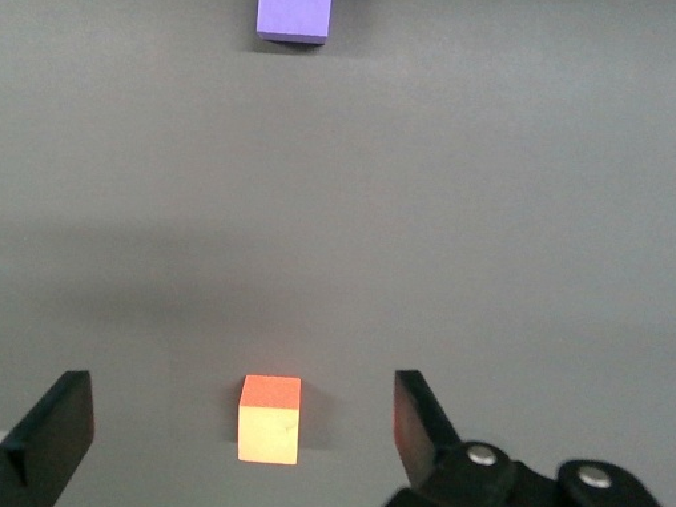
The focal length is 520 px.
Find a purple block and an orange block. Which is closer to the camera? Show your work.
Purple block: at (294, 0), depth ≈ 43.9 cm
Orange block: at (269, 418), depth ≈ 51.3 cm
Comparison: 43.9 < 51.3
Answer: purple block
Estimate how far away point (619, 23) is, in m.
0.472
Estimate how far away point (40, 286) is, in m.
0.569
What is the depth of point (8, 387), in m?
0.596
